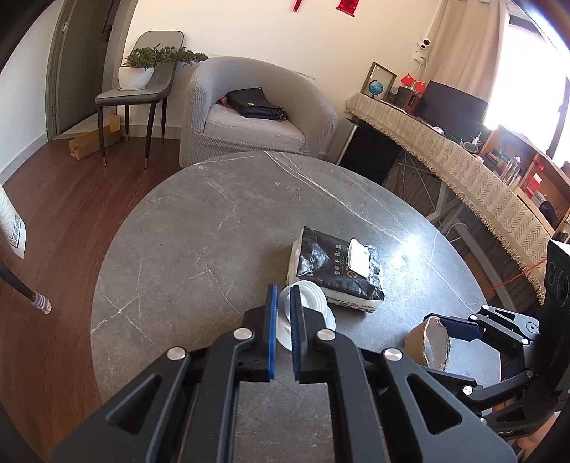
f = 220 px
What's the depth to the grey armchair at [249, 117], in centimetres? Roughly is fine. 98cm
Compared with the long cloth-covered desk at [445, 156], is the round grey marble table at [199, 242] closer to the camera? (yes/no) yes
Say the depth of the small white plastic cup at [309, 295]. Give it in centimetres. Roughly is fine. 13cm
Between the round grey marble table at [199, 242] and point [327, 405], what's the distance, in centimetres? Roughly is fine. 14cm
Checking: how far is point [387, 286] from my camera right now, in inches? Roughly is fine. 7in
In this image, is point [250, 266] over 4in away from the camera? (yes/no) yes
